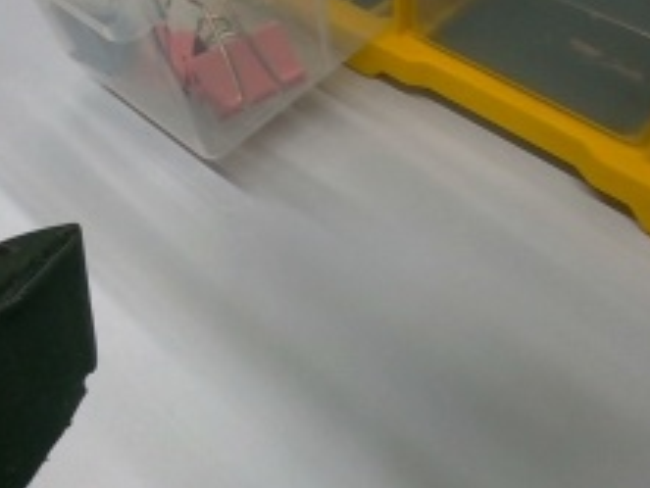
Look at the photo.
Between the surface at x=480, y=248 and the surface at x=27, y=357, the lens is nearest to the surface at x=27, y=357.
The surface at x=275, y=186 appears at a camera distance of 10.6 inches.
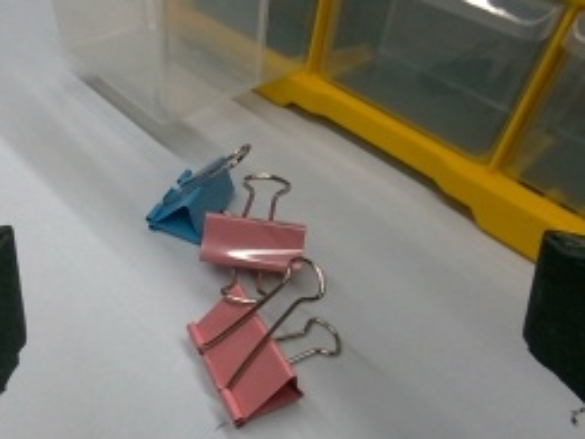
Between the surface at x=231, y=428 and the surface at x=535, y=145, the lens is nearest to the surface at x=231, y=428.
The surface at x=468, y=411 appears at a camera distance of 7.7 inches.
